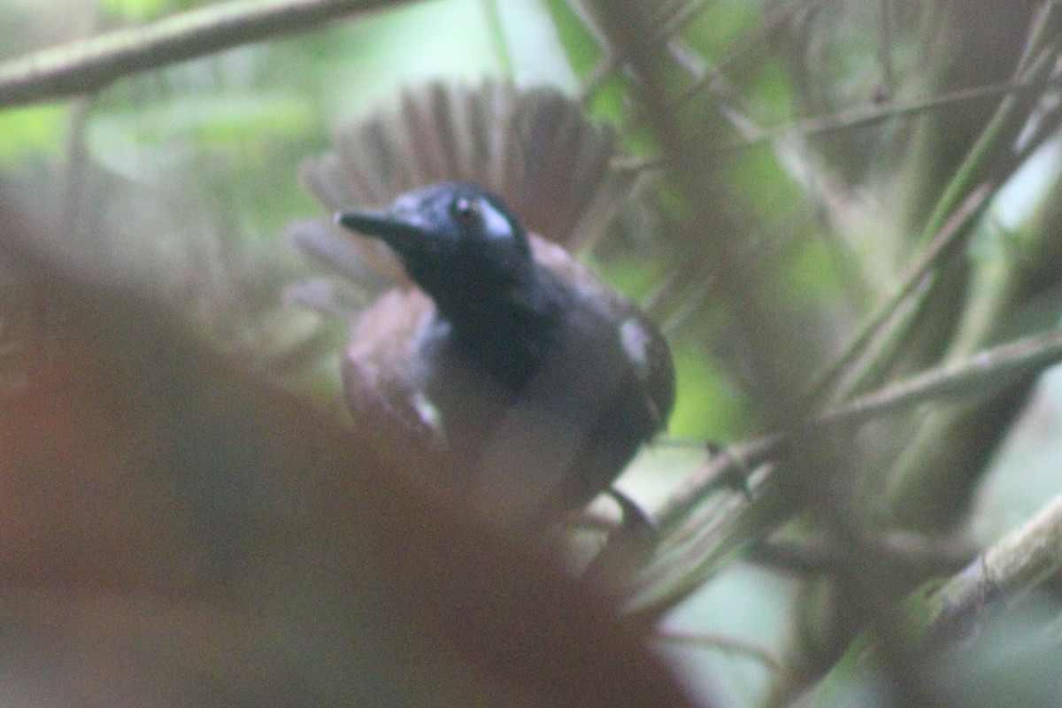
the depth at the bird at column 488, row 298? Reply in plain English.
From the viewpoint of this photo, the bird at column 488, row 298 is 40.2 centimetres away.
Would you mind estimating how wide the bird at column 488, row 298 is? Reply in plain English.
Width-wise, the bird at column 488, row 298 comes in at 6.9 centimetres.
